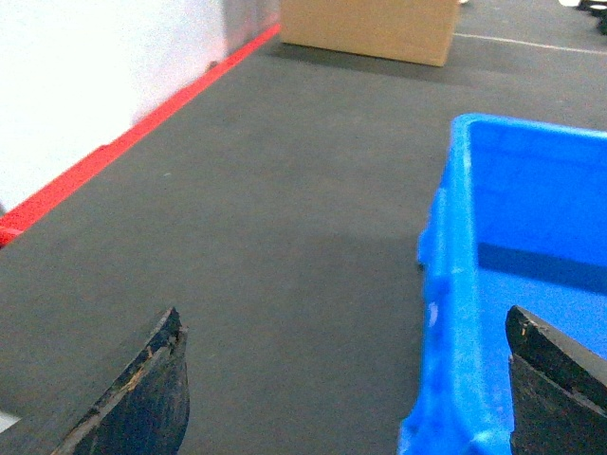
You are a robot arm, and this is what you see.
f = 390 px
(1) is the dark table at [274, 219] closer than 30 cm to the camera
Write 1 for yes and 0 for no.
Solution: 0
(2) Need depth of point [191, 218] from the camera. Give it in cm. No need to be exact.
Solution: 51
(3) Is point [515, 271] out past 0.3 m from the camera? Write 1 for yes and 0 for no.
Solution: 1
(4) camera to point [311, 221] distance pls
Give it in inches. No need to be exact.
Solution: 20
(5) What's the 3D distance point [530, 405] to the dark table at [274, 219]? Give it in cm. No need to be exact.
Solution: 44
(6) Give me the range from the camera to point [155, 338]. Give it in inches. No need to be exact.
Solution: 3
